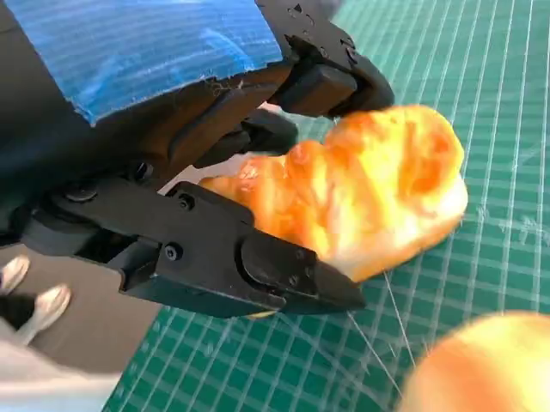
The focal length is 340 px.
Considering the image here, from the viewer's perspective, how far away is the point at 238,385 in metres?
0.123

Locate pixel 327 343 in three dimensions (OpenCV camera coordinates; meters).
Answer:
(0.019, 0.049, 0.120)

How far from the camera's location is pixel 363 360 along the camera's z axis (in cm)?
11.3

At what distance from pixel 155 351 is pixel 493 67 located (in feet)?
0.668

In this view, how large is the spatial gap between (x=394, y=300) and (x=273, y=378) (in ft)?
0.169

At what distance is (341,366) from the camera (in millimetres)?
114

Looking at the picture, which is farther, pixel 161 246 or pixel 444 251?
pixel 444 251

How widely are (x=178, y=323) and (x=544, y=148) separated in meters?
0.165

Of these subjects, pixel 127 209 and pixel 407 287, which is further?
pixel 407 287

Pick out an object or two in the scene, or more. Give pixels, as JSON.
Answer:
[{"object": "bread", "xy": [377, 190]}]

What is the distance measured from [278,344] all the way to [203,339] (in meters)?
0.033

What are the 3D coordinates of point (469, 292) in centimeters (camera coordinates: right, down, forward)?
(6.6, 2.8, 11.2)

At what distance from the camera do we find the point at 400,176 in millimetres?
111

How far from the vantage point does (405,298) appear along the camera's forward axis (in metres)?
0.119

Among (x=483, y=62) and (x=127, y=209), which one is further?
(x=483, y=62)

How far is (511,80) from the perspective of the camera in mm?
154

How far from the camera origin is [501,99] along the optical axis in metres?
0.150

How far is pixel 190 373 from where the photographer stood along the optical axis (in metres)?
0.132
